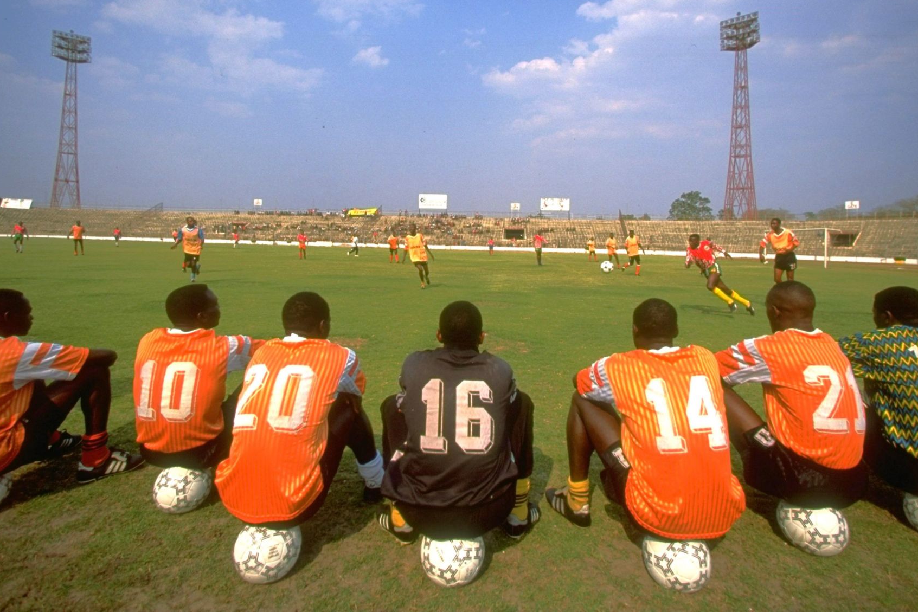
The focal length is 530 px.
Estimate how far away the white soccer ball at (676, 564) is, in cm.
253.1
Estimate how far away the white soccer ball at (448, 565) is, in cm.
253.3
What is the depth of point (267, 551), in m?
2.57
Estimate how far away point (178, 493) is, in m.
3.18
